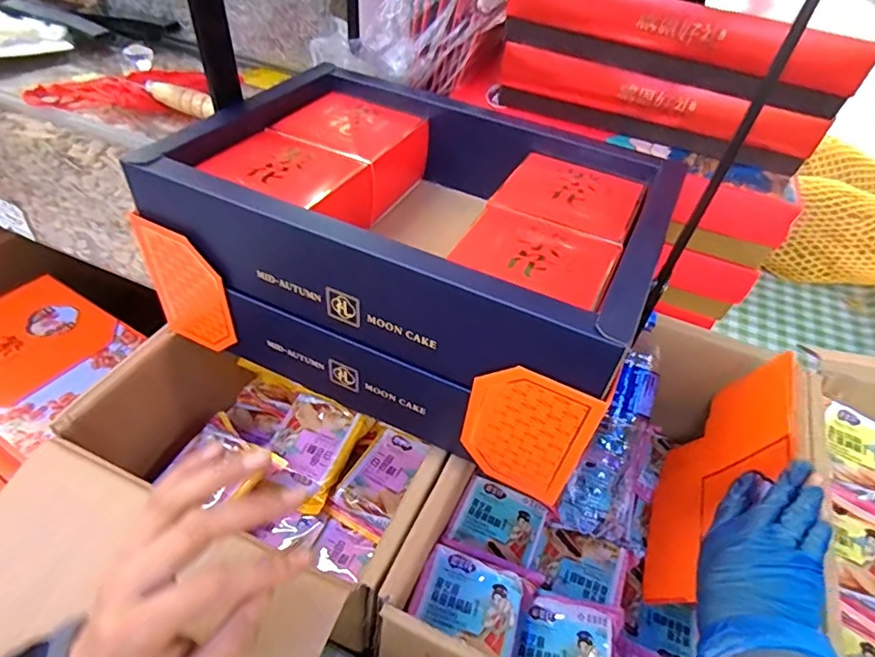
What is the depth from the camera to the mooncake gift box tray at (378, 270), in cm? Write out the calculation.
Edge pixels: (125, 158), (645, 302)
Physical size across the view ≈ 44.7 cm
Apparent size = √((645 - 125)² + (302 - 158)²) = 540 px
Focal length ≈ 530 px
Distance = focal length · physical size / apparent size = 530 · 44.7 / 540 = 43.9 cm
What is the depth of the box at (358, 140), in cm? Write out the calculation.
Edge pixels: (316, 99), (411, 187)
Physical size across the view ≈ 12.2 cm
Apparent size = √((411 - 316)² + (187 - 99)²) = 129 px
Distance = focal length · physical size / apparent size = 530 · 12.2 / 129 = 50.1 cm
